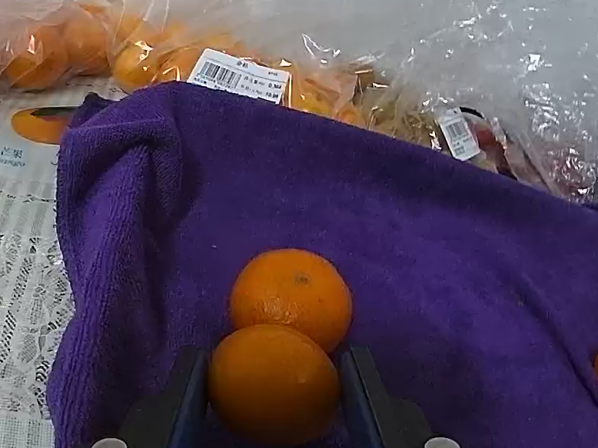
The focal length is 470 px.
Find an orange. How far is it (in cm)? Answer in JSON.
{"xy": [291, 287], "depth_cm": 15.3}
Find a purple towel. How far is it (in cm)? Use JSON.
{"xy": [488, 287], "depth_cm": 23.7}
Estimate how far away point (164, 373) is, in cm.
14.1
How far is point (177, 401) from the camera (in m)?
0.093
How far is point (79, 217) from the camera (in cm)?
16.3
